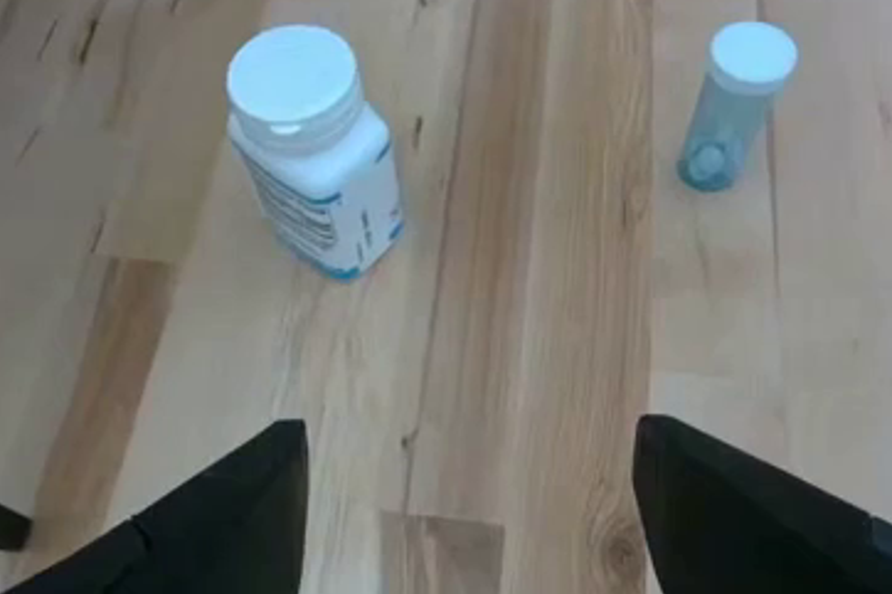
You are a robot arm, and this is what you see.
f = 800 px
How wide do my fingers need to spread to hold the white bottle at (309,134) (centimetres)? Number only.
4.6
